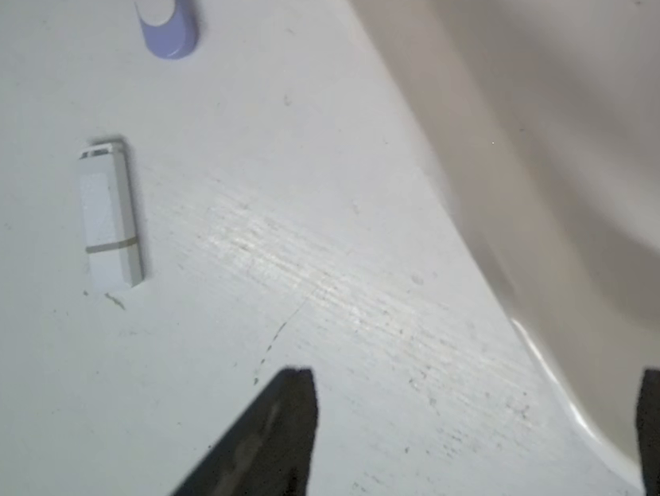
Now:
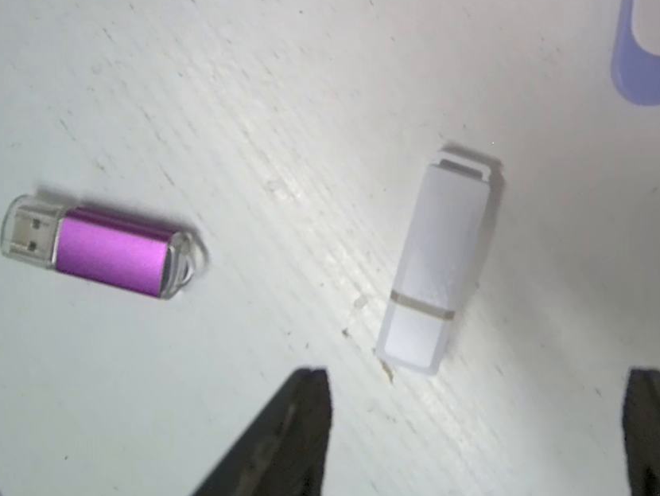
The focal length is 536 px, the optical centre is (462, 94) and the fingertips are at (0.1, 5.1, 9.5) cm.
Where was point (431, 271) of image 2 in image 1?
[102, 221]
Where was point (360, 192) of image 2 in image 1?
[57, 200]
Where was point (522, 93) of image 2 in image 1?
[117, 88]
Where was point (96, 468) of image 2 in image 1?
out of view
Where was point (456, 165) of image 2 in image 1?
[91, 152]
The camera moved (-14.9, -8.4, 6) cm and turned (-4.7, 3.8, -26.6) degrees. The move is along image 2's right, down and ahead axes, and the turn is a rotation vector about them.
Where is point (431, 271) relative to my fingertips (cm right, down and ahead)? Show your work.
In image 1: (102, 221)
Lens distortion: small
With the camera's turn undone = (102, 221) rotated by (4.7, -3.8, 26.6) degrees = (40, -8)
Parallax in x = 40 - 431 = -391 px
Pixels from centre = 40 - 462 = -422 px
Depth = (focal length * move right - pixels from centre * move ahead) / parallax = (536 * (-14.9) - (-422) * 6) / (-391) = (-7986.4 - (-2532)) / (-391) = -5454.4 / (-391) = 13.9 cm
Right of the camera ≈ -0.8 cm
Down from the camera ≈ 4.3 cm
Offset = (right, down, depth) - fingertips = (-0.8, 4.3, 13.9) - (0.1, 5.1, 9.5) = (-0.9, -0.8, 4.4) cm
Between the fingers? no
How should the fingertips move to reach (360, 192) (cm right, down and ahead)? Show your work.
In image 1: (57, 200)
Lens distortion: small
With the camera's turn undone = (57, 200) rotated by (4.7, -3.8, 26.6) degrees = (4, -50)
Parallax in x = 4 - 360 = -356 px
Pixels from centre = 4 - 462 = -458 px
Depth = (focal length * move right - pixels from centre * move ahead) / parallax = (536 * (-14.9) - (-458) * 6) / (-356) = (-7986.4 - (-2748)) / (-356) = -5238.4 / (-356) = 14.7 cm
Right of the camera ≈ -2.8 cm
Down from the camera ≈ 2.5 cm
Offset = (right, down, depth) - fingertips = (-2.8, 2.5, 14.7) - (0.1, 5.1, 9.5) = (-2.9, -2.6, 5.2) cm
Between the fingers? no
